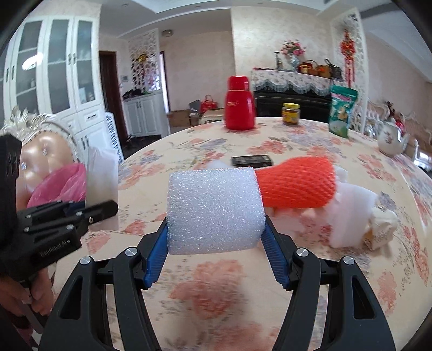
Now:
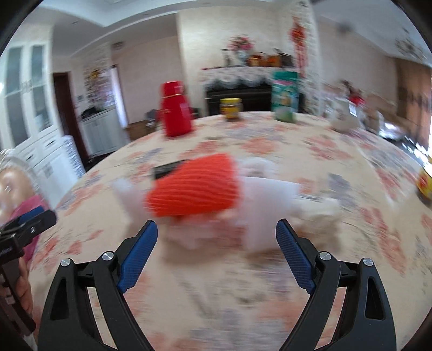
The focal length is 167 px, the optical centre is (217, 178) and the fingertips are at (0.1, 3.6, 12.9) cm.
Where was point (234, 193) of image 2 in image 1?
[331, 195]
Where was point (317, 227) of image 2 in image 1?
[382, 232]
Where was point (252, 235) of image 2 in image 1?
[338, 233]
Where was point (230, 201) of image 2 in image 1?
[326, 201]
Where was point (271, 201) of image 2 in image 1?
[357, 206]
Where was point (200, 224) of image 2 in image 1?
[295, 218]
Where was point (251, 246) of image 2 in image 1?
[336, 243]
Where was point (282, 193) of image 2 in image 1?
[366, 200]
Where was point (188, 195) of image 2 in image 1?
[299, 190]
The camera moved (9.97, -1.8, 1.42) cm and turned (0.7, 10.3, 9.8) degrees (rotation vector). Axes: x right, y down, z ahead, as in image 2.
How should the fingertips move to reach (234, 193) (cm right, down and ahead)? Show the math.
Match in image 1: (331, 195)
Lens distortion: too large to triangulate
Depth ≈ 20.0 cm
Right of the camera = (x - centre x) × depth / focal length = (234 - 217) × 20.0 / 167 = 2.0 cm
Down from the camera = (y - centre y) × depth / focal length = (193 - 178) × 20.0 / 167 = 1.8 cm
From the fingertips = (right, down, depth) - fingertips = (2.0, 1.8, 20.0) - (0.1, 3.6, 12.9) = (1.9, -1.8, 7.1) cm
Would closing now pinch that exact spot? no
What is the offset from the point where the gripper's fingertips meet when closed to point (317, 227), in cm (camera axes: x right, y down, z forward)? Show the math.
Match in image 1: (382, 232)
Lens distortion: too large to triangulate
Depth ≈ 16.4 cm
Right of the camera ≈ 11.8 cm
Down from the camera ≈ 5.8 cm
From the fingertips = (right, down, depth) - fingertips = (11.8, 5.8, 16.4) - (0.1, 3.6, 12.9) = (11.7, 2.2, 3.5) cm
Would closing now pinch that exact spot? no
